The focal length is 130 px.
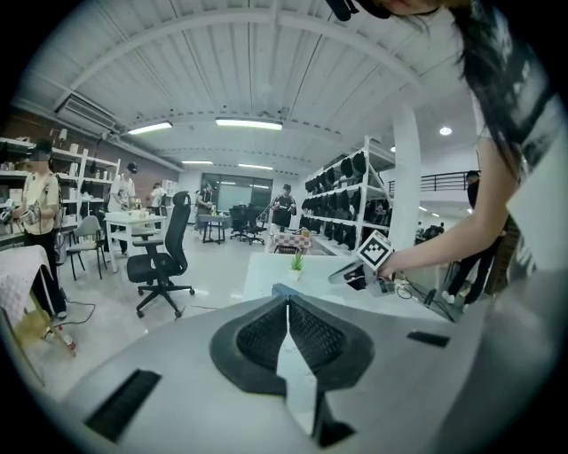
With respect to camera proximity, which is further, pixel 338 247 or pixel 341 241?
pixel 338 247

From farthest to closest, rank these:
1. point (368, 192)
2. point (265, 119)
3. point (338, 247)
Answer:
point (265, 119)
point (338, 247)
point (368, 192)

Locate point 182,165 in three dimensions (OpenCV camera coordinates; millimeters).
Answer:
(-4034, -2463, 4223)

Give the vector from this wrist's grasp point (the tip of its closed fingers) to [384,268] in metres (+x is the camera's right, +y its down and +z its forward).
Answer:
(0.246, 0.050, 0.177)

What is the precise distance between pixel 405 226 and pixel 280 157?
4.117 m

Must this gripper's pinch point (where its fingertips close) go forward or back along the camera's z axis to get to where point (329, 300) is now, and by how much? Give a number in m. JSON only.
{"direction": "forward", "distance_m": 0.301}

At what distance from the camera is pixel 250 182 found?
15.144 feet

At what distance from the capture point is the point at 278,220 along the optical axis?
2.465 m

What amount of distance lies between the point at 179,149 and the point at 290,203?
14.456ft

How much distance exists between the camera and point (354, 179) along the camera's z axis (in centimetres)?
159.7

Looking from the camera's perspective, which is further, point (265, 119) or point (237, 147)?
point (237, 147)

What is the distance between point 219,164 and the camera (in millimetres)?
4400

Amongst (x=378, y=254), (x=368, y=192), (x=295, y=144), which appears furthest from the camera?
(x=295, y=144)

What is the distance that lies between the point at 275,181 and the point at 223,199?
2.026 metres

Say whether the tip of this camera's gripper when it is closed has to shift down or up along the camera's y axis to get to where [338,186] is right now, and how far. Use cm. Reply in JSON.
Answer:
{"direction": "up", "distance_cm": 68.8}

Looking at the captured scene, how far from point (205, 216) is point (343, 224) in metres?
3.027

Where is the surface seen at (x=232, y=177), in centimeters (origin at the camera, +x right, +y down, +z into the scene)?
(-188.7, -182.2, 451.6)

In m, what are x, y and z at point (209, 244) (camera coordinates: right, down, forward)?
(-1.941, 0.431, 3.184)

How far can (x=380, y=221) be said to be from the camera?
1.472m

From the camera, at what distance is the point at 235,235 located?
13.748 feet

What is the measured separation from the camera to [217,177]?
444.8 cm

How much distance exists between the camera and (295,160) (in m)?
4.360

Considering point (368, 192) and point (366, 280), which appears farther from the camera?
point (368, 192)

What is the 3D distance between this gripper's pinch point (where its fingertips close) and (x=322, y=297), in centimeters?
38.8

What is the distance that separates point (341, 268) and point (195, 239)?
381.6 cm

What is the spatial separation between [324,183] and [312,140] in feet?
5.155

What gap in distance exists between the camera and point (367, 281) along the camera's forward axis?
290 millimetres
